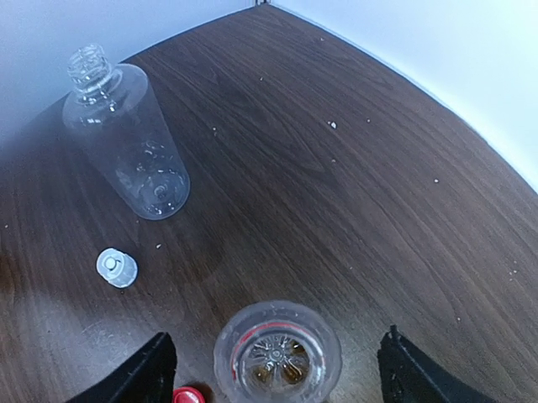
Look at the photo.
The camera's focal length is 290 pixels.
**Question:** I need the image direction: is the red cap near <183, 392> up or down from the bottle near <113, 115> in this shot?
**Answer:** down

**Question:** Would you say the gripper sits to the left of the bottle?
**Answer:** no

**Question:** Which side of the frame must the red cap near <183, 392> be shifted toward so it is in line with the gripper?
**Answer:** right

